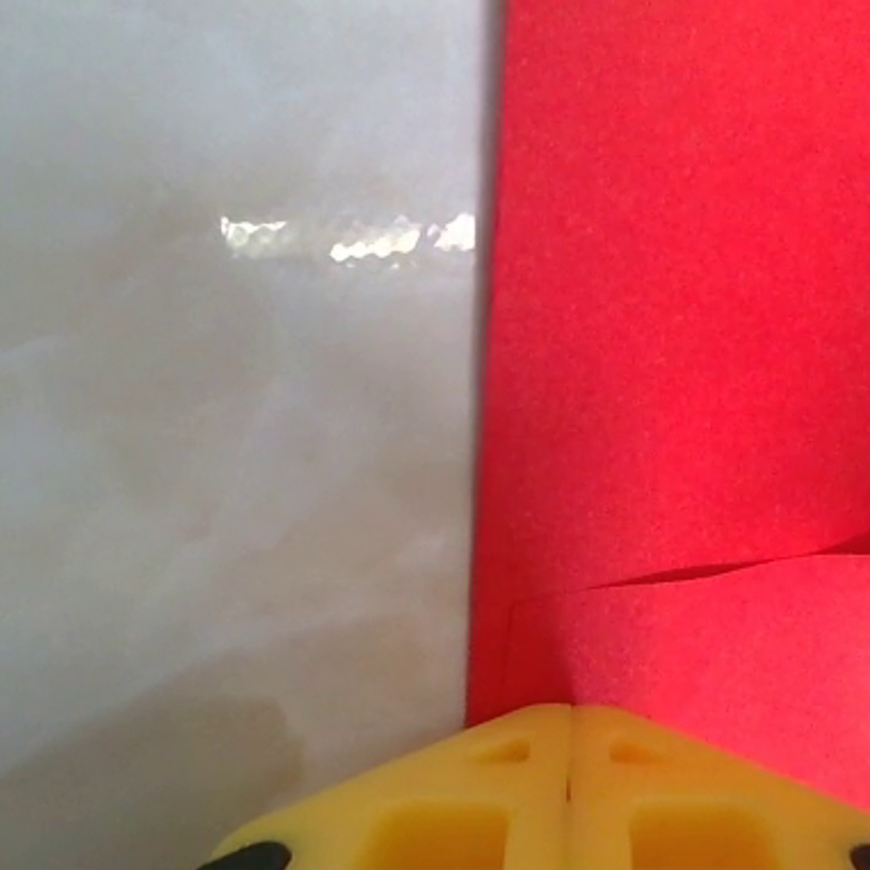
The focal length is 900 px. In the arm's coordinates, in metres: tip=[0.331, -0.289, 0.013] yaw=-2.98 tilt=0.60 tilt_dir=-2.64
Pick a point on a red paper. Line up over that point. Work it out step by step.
Red paper: pixel (818, 106)
Going straight down, the gripper lands at: (564, 742)
Error right in the image: about 0.029 m
Error up in the image: about 0.064 m
Image right, in the arm's axes = (cos(yaw), sin(yaw)) = (cos(-2.98), sin(-2.98)) = (-0.987, -0.161)
Image up, in the arm's axes = (-sin(yaw), cos(yaw)) = (0.161, -0.987)
Move = error right * image right + error up * image up = 0.029 * (-0.987, -0.161) + 0.064 * (0.161, -0.987) = (-0.018, -0.068) m
Goal = tip + move = (0.331, -0.289) + (-0.018, -0.068) = (0.313, -0.357) m
Length of the move = sqrt((-0.018)^2 + (-0.068)^2) = 0.070 m
Lined up already (within 0.02 m)? 0.070 >= 0.02, so no
